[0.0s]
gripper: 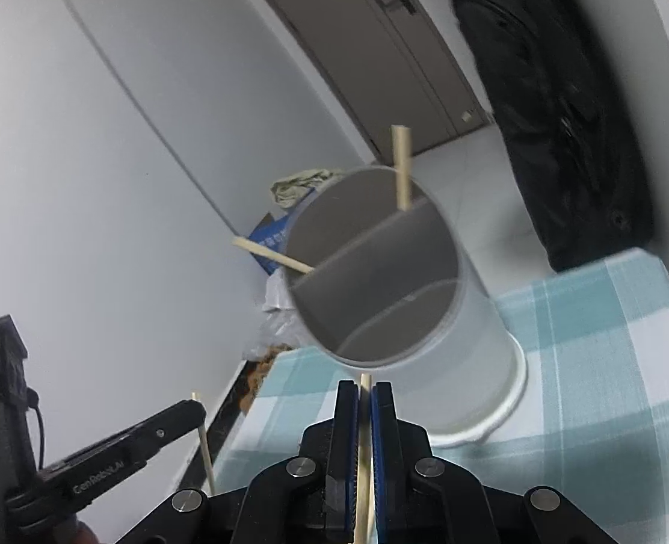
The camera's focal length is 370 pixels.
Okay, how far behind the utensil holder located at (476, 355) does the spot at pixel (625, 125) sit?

3.6 in

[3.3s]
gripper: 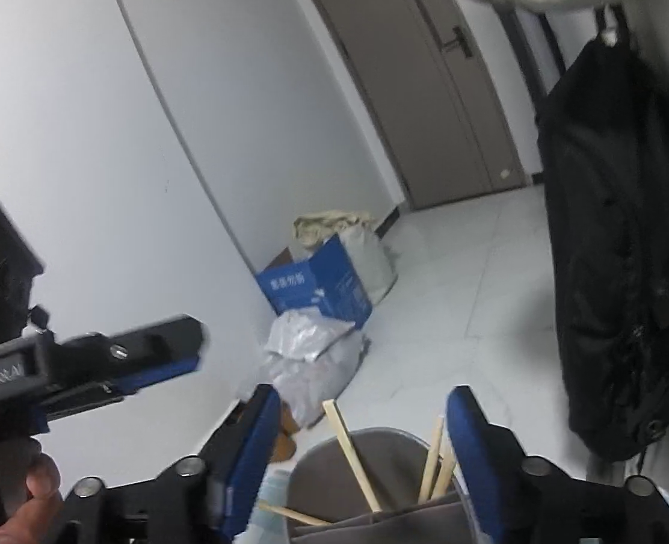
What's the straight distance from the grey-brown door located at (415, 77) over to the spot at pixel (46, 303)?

87.7 in

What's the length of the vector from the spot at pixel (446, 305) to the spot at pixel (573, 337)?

43.2 in

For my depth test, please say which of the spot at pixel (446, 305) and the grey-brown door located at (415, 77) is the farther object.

the grey-brown door located at (415, 77)

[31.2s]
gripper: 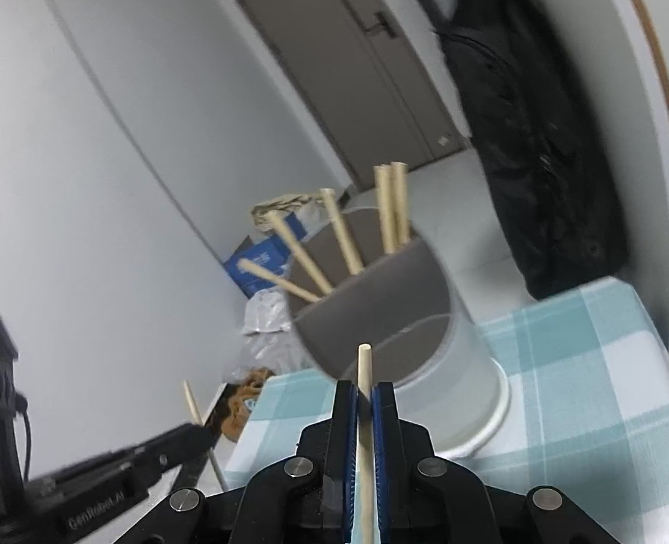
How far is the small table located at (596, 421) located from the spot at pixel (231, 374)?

49.6 in

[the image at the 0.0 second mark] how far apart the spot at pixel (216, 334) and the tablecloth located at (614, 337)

49.8 in

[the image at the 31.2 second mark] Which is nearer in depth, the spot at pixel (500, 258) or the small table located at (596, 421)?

the small table located at (596, 421)

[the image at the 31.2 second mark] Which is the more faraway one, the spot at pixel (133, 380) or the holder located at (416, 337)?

the spot at pixel (133, 380)

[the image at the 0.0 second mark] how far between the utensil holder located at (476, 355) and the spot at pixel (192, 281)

48.2 in

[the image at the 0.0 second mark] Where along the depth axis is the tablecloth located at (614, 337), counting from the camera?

8.1 in

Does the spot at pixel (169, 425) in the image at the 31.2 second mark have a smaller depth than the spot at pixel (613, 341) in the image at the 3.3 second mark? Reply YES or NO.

NO

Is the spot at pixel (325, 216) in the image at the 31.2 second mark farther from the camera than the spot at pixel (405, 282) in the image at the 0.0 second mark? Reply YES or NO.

YES

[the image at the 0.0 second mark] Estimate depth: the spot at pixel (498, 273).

39.4 in

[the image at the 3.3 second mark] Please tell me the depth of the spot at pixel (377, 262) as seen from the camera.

63.6 in

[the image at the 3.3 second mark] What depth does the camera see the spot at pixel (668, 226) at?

7.2 in

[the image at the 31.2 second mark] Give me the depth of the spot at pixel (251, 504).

2.6 in

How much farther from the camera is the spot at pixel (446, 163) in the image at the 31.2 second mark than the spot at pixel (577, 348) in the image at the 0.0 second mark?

79.7 in

